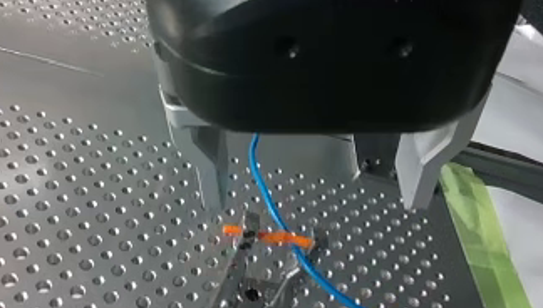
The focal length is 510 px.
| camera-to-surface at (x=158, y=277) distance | 34 cm. |
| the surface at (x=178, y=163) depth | 42 cm. |
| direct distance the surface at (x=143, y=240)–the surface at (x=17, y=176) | 10 cm. |
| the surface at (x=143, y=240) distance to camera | 36 cm. |
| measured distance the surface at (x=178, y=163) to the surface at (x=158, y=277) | 11 cm. |
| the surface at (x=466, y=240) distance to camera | 46 cm. |
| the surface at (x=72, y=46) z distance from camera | 49 cm. |
